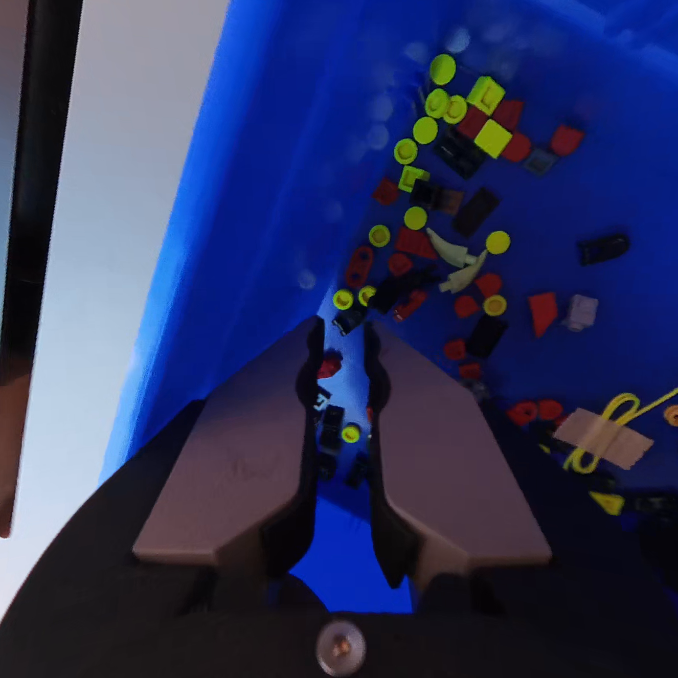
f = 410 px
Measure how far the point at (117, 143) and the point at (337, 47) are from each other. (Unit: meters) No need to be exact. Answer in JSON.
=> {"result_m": 0.13}
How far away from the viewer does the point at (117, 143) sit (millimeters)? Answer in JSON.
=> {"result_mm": 168}
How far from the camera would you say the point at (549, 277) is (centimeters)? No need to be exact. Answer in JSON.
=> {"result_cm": 15}
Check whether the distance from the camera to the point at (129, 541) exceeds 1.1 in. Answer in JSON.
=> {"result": true}
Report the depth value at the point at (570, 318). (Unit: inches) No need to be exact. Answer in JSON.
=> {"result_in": 6}
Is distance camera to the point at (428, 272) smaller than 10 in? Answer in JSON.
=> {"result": true}
